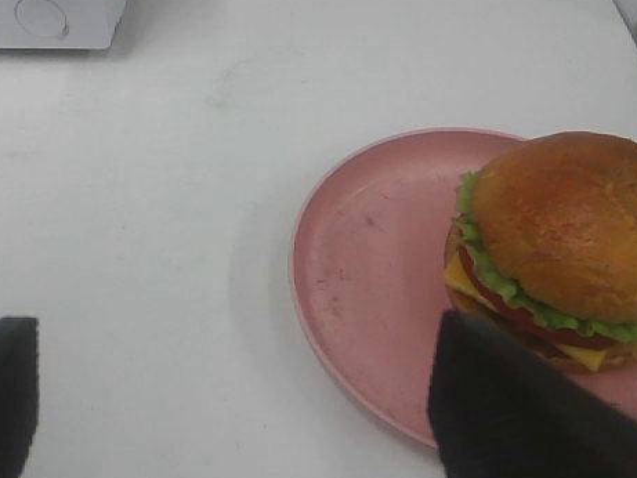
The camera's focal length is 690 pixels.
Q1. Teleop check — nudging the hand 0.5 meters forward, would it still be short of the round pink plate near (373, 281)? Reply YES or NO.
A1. NO

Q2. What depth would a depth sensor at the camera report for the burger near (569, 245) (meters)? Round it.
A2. around 0.31 meters

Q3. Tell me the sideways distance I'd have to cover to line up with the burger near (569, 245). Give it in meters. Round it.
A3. right by 0.15 meters

